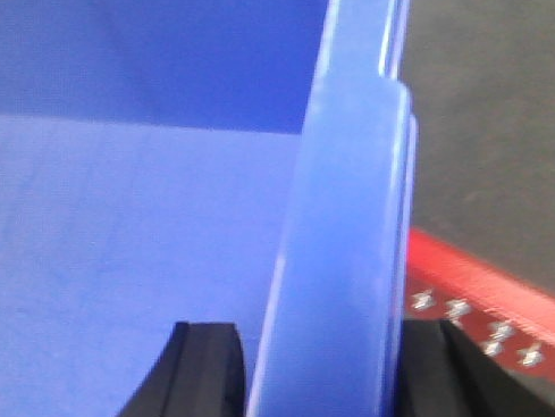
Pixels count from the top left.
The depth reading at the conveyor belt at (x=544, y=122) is 54.9 centimetres.
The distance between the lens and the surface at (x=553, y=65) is 58.6 centimetres.
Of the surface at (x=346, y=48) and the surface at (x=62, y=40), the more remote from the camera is the surface at (x=62, y=40).
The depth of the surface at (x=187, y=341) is 10.1 centimetres.
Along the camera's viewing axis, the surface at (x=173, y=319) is 28.1 centimetres out.
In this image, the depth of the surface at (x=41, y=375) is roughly 27.9 centimetres.
